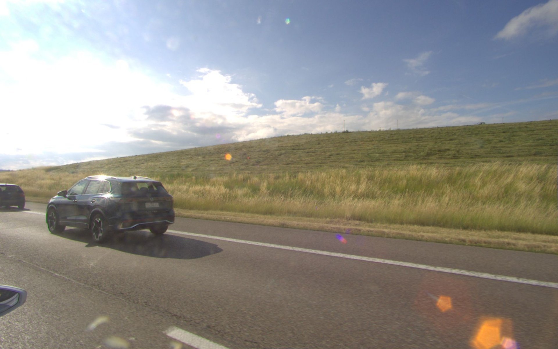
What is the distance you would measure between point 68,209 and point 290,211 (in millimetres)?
8929

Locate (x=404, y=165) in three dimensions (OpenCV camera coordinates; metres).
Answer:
(13.18, -1.44, 29.92)

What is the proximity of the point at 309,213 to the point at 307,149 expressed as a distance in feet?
145

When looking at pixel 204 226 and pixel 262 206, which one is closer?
pixel 204 226

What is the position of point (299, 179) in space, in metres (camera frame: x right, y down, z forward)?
(1.82, 0.00, 26.31)

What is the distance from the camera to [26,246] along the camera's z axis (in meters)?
6.58

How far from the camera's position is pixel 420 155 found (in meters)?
34.6

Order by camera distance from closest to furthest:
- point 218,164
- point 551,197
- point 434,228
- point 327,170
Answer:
point 434,228, point 551,197, point 327,170, point 218,164

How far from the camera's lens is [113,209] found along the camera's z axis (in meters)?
6.72

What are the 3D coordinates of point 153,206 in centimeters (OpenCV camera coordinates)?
(-320, 65, 725)

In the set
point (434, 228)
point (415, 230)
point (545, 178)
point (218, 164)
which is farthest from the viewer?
point (218, 164)

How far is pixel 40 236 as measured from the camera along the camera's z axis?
7861 millimetres

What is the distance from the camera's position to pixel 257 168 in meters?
39.5

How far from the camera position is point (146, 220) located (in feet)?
22.8

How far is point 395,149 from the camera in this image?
41.6 metres

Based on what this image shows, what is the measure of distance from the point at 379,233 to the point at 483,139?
42.5 m

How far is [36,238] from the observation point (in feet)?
24.8

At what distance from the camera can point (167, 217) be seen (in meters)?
7.45

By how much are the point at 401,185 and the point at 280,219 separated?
1077 centimetres

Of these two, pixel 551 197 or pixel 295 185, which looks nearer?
pixel 551 197

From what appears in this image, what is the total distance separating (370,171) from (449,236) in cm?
2102

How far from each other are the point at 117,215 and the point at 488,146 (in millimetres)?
40301
